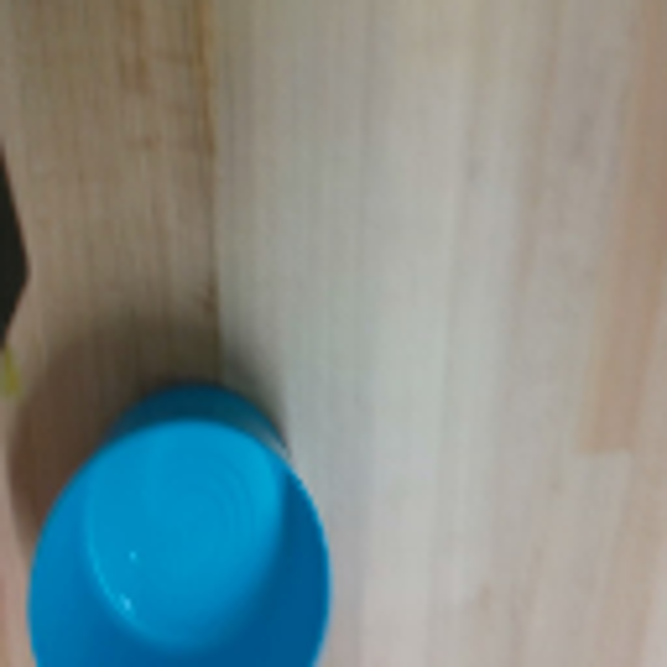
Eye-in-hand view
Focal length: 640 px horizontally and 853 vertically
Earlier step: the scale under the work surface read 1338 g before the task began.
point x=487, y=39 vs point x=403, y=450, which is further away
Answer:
Point x=403, y=450.
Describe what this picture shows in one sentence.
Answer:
An empty blue cup or bowl sits on a light wooden surface, partly cut off by the bottom of the picture.
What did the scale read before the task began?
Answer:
The scale read 1338 g.
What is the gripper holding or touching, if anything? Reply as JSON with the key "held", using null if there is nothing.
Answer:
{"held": null}
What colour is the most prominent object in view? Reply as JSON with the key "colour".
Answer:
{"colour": "blue"}
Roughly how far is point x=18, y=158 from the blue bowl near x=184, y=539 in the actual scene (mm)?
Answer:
147 mm.
